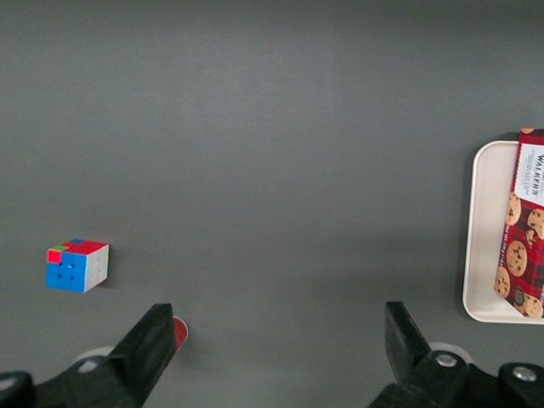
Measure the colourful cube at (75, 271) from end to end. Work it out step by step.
Physical span ≈ 7.5 cm
Edge pixels: (74, 291), (79, 240)
Apparent span = sqrt((79 - 74)^2 + (291 - 240)^2) = 51 px
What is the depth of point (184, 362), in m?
0.555
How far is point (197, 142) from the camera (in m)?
0.521
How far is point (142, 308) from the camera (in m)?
0.548
